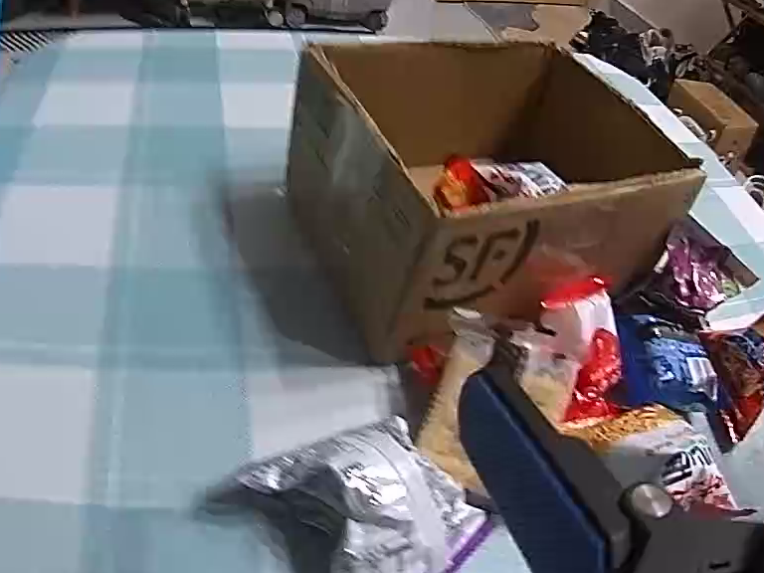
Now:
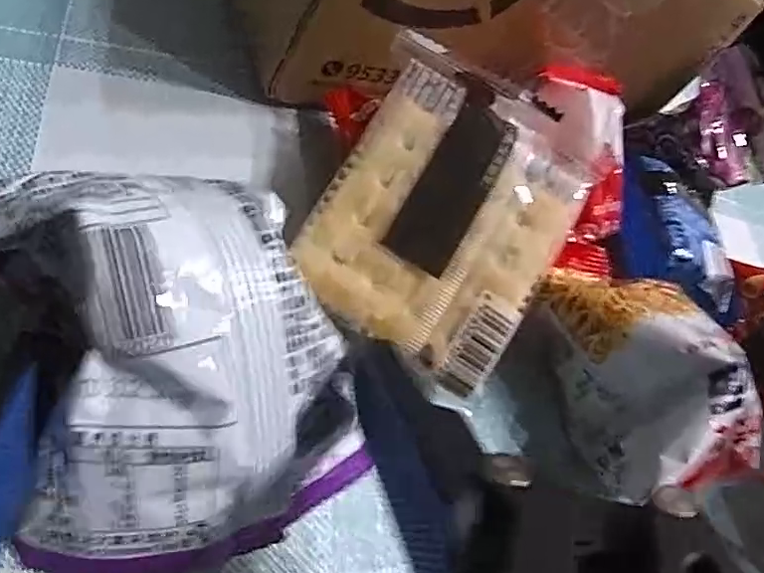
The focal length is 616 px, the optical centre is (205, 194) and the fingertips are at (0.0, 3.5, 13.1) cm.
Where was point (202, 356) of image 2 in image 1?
[399, 505]
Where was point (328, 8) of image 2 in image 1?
[404, 316]
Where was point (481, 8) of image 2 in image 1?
[494, 283]
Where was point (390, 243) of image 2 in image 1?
[462, 439]
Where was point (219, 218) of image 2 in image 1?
[384, 445]
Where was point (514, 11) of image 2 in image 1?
[515, 276]
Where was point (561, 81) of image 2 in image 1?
[555, 305]
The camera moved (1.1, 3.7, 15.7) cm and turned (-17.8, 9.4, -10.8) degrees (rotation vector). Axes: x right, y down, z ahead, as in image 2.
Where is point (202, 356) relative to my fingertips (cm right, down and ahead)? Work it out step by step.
Same point in image 1: (399, 505)
Lens distortion: too large to triangulate
Depth ≈ 10.7 cm
Right of the camera = (x − centre x) × depth ÷ focal length = (202 − 205) × 10.7 ÷ 616 = -0.1 cm
Down from the camera = (y − centre y) × depth ÷ focal length = (356 − 194) × 10.7 ÷ 616 = 2.8 cm
Offset = (right, down, depth) − fingertips = (-0.1, 2.8, 10.7) − (0.0, 3.5, 13.1) = (-0.1, -0.7, -2.4) cm
Between the fingers? maybe
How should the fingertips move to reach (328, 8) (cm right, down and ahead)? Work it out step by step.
Same point in image 1: (404, 316)
Lens distortion: too large to triangulate
Depth ≈ 19.1 cm
Right of the camera ≈ 4.0 cm
Down from the camera ≈ -6.0 cm
Offset = (right, down, depth) − fingertips = (4.0, -6.0, 19.1) − (0.0, 3.5, 13.1) = (4.0, -9.5, 6.0) cm
Between the fingers? no
